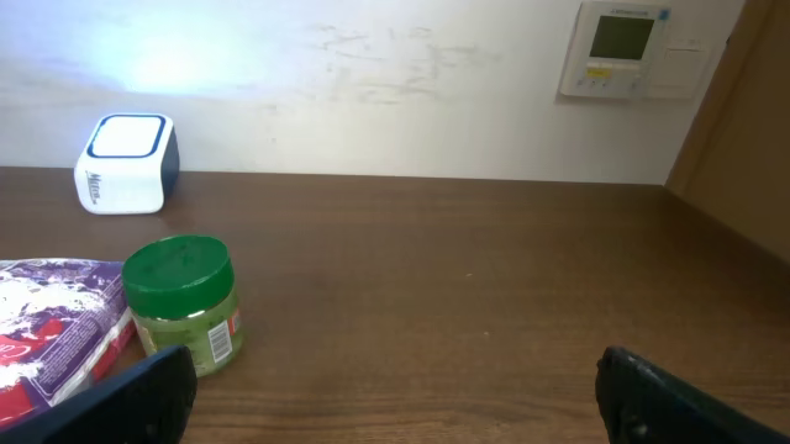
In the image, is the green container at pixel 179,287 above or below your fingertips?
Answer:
above
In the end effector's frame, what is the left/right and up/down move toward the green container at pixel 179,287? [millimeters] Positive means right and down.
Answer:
-131, 69
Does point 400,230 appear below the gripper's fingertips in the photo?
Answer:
no
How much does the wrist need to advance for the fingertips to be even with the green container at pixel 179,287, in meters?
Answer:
0.133
